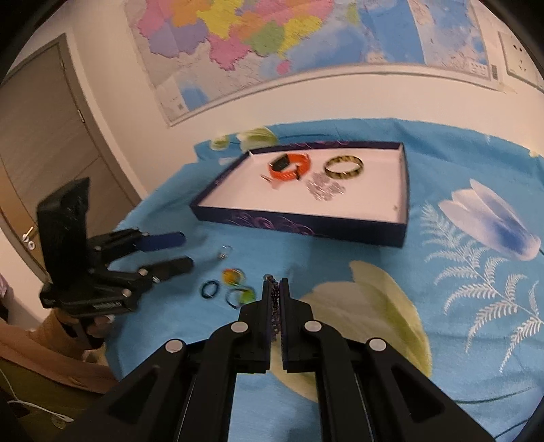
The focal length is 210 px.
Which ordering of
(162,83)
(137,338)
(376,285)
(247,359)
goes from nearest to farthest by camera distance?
(247,359)
(376,285)
(137,338)
(162,83)

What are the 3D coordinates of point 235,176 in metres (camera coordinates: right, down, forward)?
(-0.072, -0.110, 0.380)

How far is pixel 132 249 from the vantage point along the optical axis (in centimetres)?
19.9

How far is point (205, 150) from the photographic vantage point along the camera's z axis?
59.4cm

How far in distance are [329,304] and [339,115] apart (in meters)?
0.365

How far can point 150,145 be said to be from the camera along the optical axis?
79.1 cm

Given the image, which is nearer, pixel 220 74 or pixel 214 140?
pixel 220 74

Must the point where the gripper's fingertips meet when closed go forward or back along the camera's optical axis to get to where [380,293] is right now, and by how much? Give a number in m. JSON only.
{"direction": "forward", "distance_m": 0.022}

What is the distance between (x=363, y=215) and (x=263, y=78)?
1.233 feet

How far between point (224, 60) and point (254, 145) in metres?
0.242

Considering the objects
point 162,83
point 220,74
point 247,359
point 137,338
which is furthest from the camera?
point 162,83

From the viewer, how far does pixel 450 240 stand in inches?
6.07

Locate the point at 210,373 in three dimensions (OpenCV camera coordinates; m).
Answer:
(-0.019, 0.043, 0.052)

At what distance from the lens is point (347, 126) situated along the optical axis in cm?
34.4

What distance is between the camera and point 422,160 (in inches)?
9.77

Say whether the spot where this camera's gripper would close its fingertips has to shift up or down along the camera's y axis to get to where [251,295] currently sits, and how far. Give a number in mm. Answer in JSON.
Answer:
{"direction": "down", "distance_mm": 20}

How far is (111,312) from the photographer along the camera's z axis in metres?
0.124

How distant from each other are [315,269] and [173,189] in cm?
42.9

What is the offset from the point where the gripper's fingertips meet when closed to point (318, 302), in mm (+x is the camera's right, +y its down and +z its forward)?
(37, 20, 38)

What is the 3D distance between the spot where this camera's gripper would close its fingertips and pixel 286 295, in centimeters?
2.8

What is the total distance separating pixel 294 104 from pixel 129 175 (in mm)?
1253

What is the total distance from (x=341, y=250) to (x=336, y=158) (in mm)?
183

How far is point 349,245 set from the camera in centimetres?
19.8

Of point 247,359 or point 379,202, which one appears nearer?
point 247,359

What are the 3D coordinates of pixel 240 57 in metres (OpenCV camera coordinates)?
(-0.075, -0.401, 0.339)

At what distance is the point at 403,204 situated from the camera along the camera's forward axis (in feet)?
0.649

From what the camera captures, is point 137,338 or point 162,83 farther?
point 162,83
